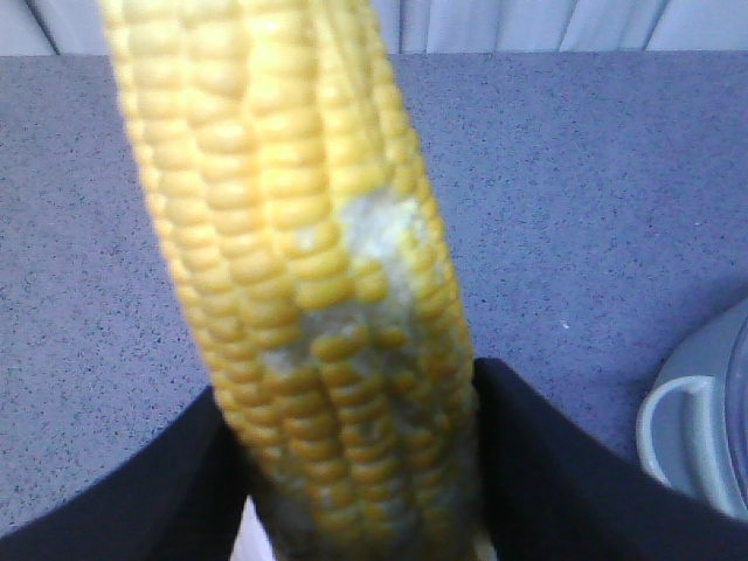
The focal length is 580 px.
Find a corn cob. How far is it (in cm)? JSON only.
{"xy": [289, 199], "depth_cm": 8.0}
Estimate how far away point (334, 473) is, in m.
0.10
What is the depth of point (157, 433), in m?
0.43
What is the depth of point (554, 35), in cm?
57.5
